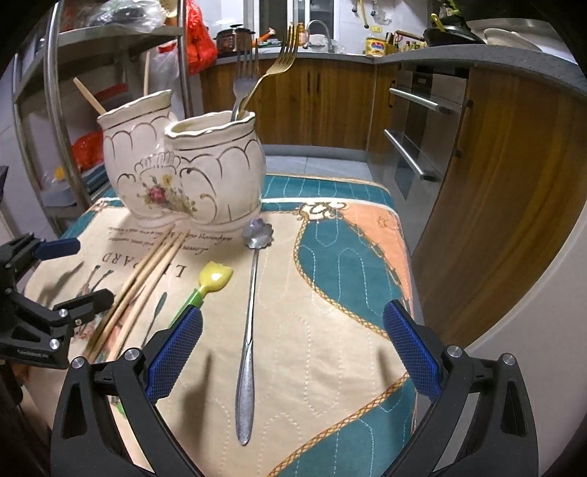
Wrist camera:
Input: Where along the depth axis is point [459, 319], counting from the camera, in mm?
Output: approx. 376 mm
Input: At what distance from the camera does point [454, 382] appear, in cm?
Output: approx. 4.7 cm
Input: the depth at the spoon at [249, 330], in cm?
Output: approx. 13.4 cm
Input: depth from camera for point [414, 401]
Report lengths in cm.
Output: approx. 9.3 cm
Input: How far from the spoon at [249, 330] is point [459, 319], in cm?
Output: approx. 47.2 cm
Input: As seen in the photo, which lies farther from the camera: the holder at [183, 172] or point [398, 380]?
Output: the holder at [183, 172]
